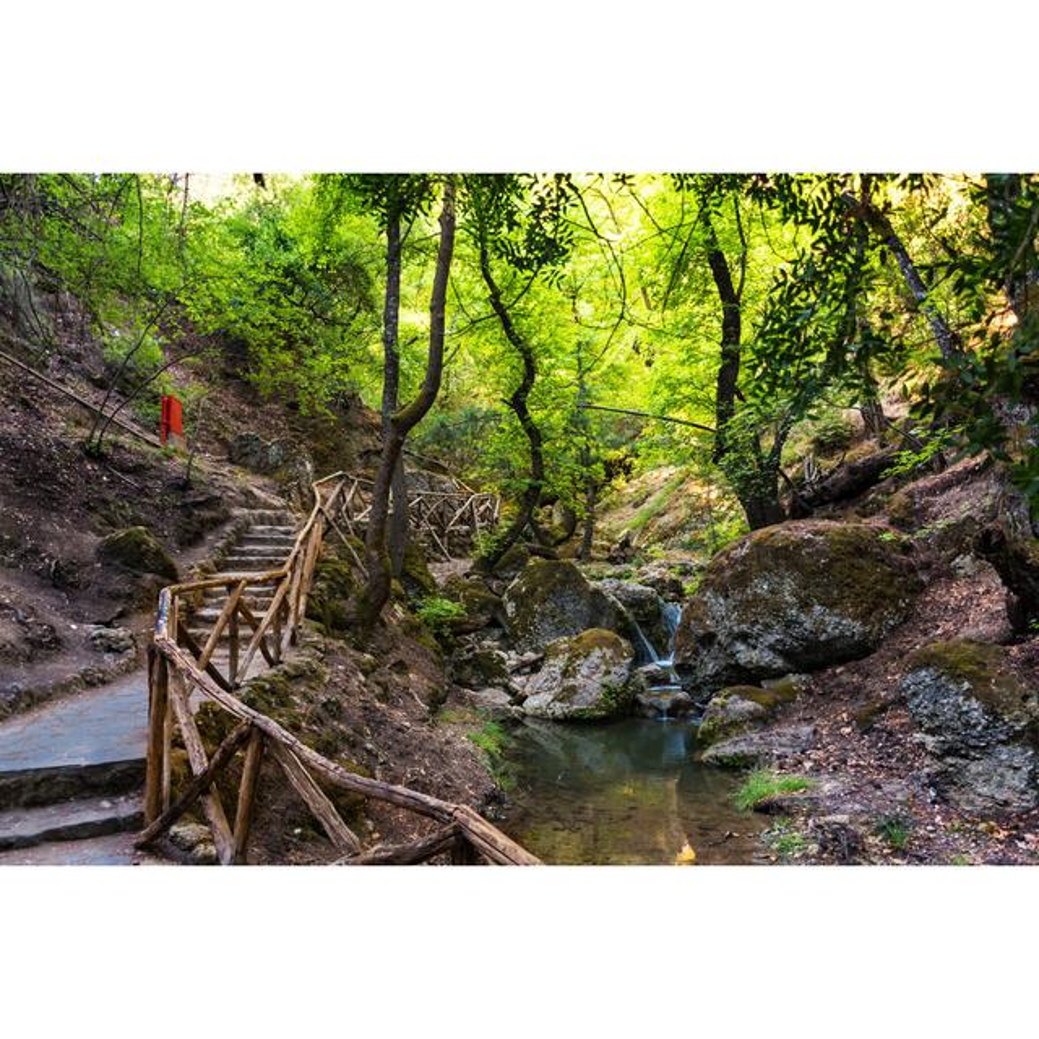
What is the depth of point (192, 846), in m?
3.00
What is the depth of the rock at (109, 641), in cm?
532.4
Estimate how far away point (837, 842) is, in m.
4.09
